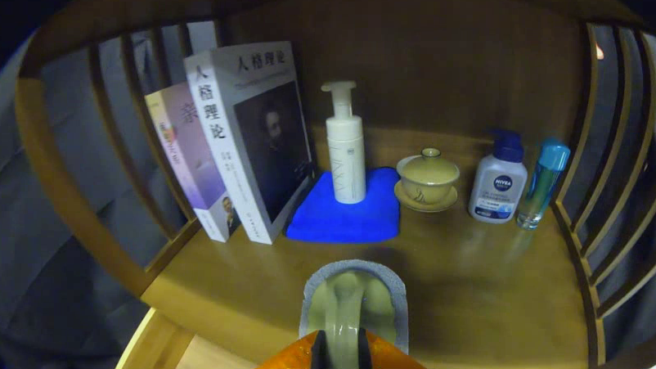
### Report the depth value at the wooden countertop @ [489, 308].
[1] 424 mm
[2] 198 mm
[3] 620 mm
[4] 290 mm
[2] 198 mm

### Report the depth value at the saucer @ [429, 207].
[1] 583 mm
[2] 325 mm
[2] 325 mm

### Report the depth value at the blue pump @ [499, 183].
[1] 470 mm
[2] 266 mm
[2] 266 mm

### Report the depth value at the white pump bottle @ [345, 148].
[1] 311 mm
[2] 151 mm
[1] 311 mm

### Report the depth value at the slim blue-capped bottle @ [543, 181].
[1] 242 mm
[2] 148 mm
[1] 242 mm

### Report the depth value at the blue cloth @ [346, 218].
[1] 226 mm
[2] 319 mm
[2] 319 mm

